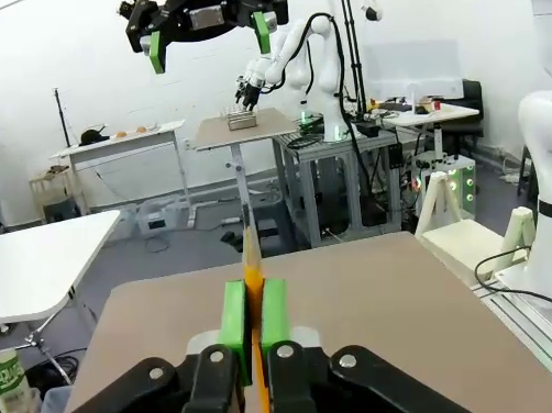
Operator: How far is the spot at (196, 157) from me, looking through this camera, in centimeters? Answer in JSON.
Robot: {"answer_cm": 390.4}
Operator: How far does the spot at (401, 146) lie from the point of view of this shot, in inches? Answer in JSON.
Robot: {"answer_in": 96.9}
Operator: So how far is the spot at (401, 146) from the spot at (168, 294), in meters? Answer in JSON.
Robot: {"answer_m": 2.104}
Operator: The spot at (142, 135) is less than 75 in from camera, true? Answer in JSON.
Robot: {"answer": false}
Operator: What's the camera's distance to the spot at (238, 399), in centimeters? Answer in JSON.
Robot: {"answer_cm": 10.6}
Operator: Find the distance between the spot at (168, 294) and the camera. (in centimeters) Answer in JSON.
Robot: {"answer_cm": 69.3}
